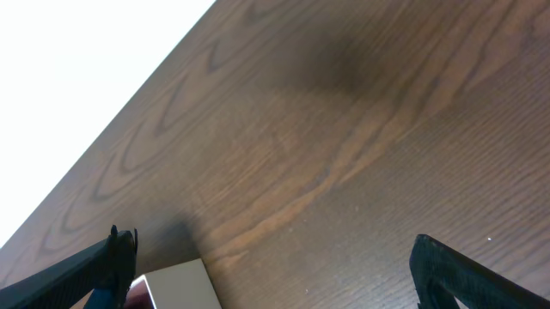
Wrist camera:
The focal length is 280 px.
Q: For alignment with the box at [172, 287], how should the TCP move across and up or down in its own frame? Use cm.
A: 11.4 centimeters to the left and 19.7 centimeters down
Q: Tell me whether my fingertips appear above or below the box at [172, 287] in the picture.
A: Above
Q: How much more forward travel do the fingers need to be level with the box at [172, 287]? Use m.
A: Approximately 0.148 meters
